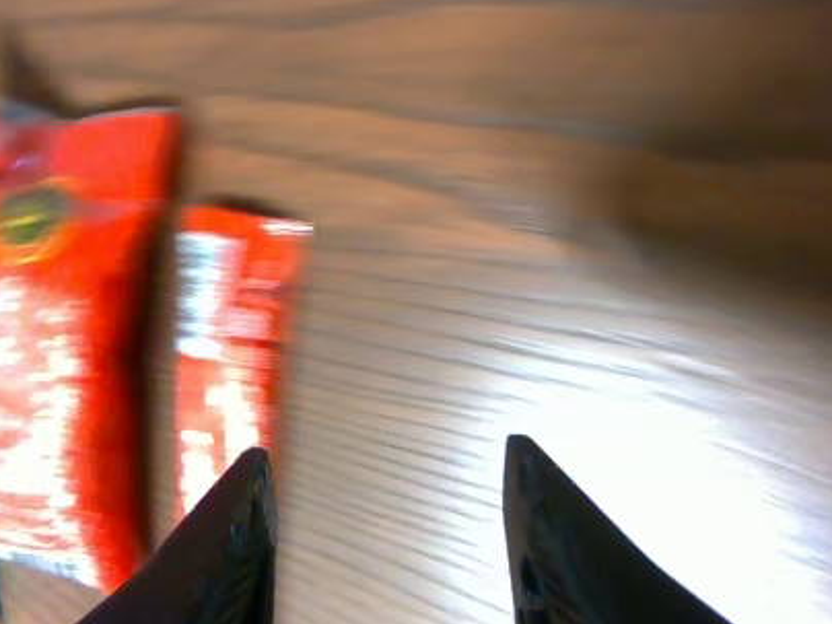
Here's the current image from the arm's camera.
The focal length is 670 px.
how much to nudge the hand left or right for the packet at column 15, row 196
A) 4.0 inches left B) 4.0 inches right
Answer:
A)
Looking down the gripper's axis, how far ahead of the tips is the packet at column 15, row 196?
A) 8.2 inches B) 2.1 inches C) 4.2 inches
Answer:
C)
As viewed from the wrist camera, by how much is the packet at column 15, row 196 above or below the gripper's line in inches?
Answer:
0.3 inches up
